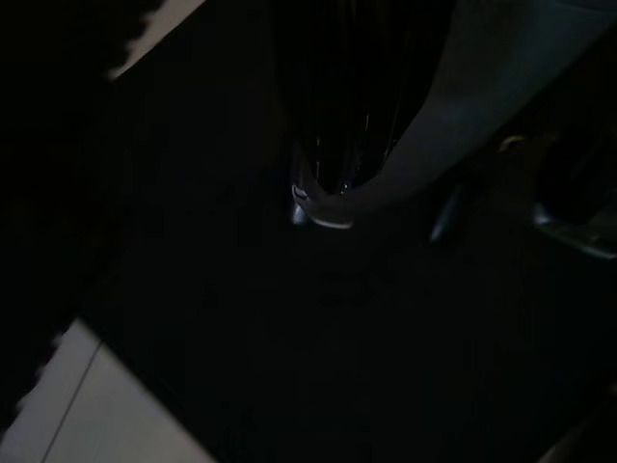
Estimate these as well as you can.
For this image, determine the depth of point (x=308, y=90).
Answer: 7.3 centimetres
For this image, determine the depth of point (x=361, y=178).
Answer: 9.1 centimetres
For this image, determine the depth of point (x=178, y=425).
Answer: 59.0 centimetres
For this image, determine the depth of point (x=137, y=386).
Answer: 58.5 centimetres
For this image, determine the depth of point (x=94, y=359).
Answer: 57.8 centimetres
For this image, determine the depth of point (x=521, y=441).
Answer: 76.2 centimetres
